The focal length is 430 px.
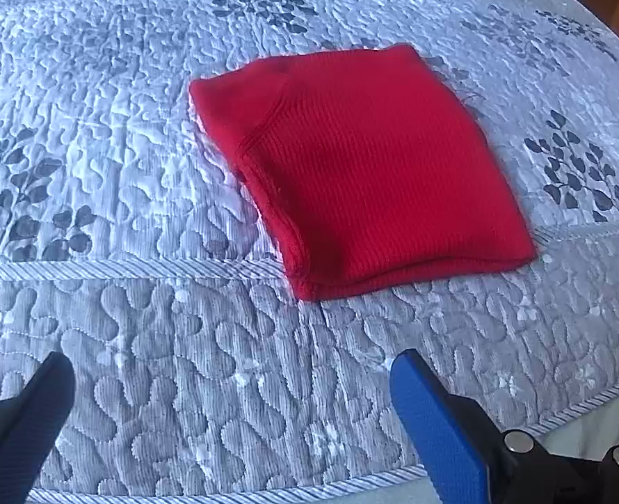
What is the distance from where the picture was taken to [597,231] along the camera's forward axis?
1.206 feet

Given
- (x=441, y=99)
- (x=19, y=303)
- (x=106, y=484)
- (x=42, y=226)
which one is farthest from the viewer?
(x=441, y=99)

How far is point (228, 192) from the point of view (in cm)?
33.9

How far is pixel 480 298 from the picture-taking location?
0.32 meters

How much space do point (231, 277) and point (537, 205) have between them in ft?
0.97

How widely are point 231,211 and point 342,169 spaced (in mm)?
92

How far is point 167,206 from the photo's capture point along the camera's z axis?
0.32 meters

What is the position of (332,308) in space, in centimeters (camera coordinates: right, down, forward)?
(1.7, 3.9, 29.6)

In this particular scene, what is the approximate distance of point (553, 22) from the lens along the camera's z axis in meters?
0.62

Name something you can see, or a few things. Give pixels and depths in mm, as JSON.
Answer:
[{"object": "red knitted garment", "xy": [362, 173], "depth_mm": 323}, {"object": "quilted grey bedspread", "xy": [66, 152], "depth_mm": 339}]

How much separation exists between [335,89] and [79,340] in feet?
1.00

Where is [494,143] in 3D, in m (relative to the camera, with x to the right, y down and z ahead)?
(0.196, -0.108, 0.405)

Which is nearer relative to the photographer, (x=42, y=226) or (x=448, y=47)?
(x=42, y=226)

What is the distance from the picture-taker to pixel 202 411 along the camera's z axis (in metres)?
0.25

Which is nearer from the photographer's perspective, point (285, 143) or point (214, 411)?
point (214, 411)

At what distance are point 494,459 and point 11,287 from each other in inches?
12.29

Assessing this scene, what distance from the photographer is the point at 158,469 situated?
22.3 cm

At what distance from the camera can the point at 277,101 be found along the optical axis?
0.36 m
